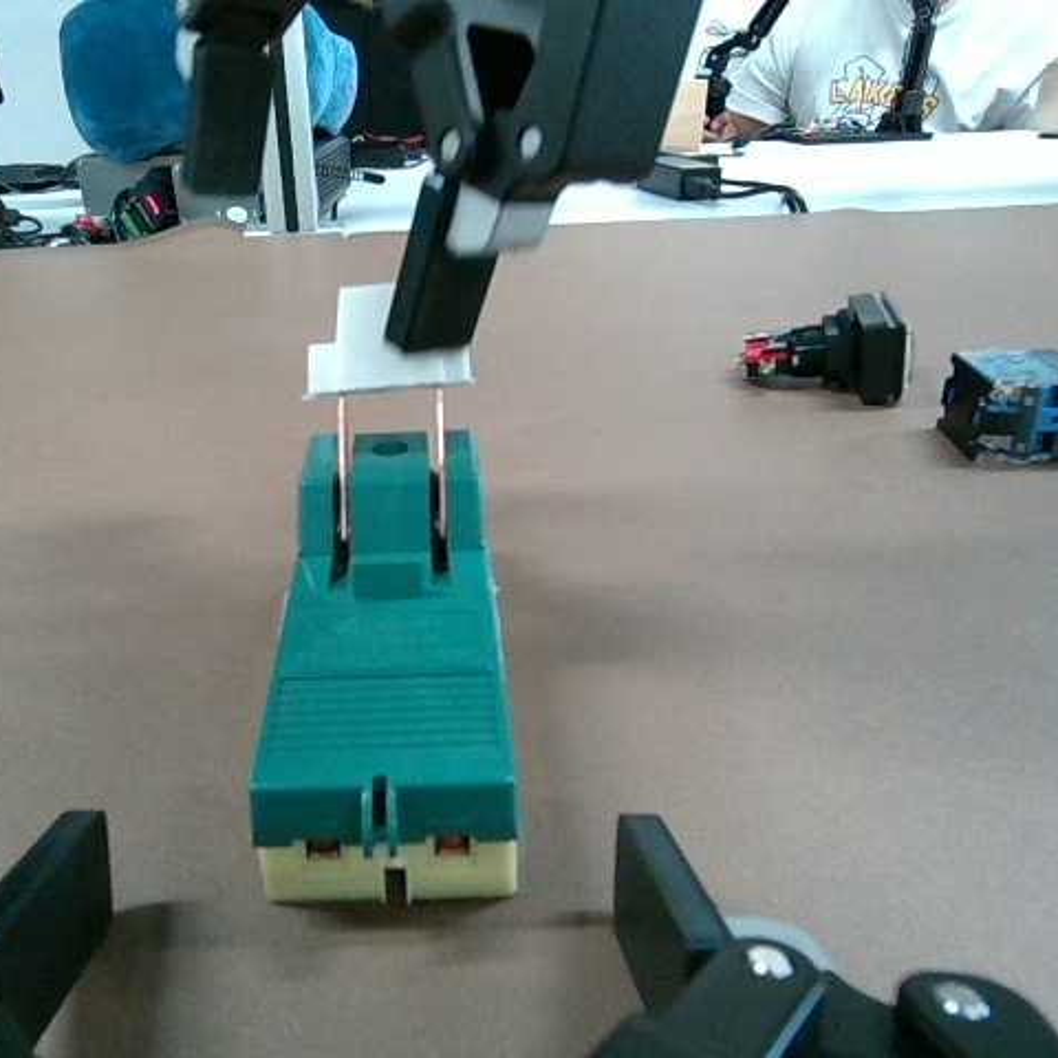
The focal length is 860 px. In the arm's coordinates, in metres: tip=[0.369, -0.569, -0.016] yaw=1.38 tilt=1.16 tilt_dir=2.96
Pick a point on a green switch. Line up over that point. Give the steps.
Green switch: pixel (389, 706)
Where the gripper would land: (361, 861)
Offset right in the picture ≈ 0.008 m
Offset up in the picture ≈ 0.002 m
Picture right, in the arm's axes = (cos(yaw), sin(yaw)) = (cos(1.38), sin(1.38)) = (0.190, 0.982)
Picture up, in the arm's axes = (-sin(yaw), cos(yaw)) = (-0.982, 0.190)
Move = offset right * picture right + offset up * picture up = 0.008 * (0.190, 0.982) + 0.002 * (-0.982, 0.190) = (0.000, 0.008) m
New position = tip + move = (0.369, -0.569) + (0.000, 0.008) = (0.369, -0.561) m
Length of the move = sqrt(0.000^2 + 0.008^2) = 0.008 m
Lined up before the move (within 0.02 m)? 0.008 < 0.02, so yes
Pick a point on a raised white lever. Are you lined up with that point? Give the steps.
Raised white lever: pixel (391, 351)
Where the gripper would land: (361, 861)
Offset right in the picture ≈ 0.008 m
Offset up in the picture ≈ 0.081 m
Picture right, in the arm's axes = (cos(yaw), sin(yaw)) = (cos(1.38), sin(1.38)) = (0.190, 0.982)
Picture up, in the arm's axes = (-sin(yaw), cos(yaw)) = (-0.982, 0.190)
Move = offset right * picture right + offset up * picture up = 0.008 * (0.190, 0.982) + 0.081 * (-0.982, 0.190) = (-0.078, 0.023) m
New position = tip + move = (0.369, -0.569) + (-0.078, 0.023) = (0.291, -0.546) m
Length of the move = sqrt((-0.078)^2 + 0.023^2) = 0.081 m
Lined up (within 0.02 m)? 0.081 >= 0.02, so no
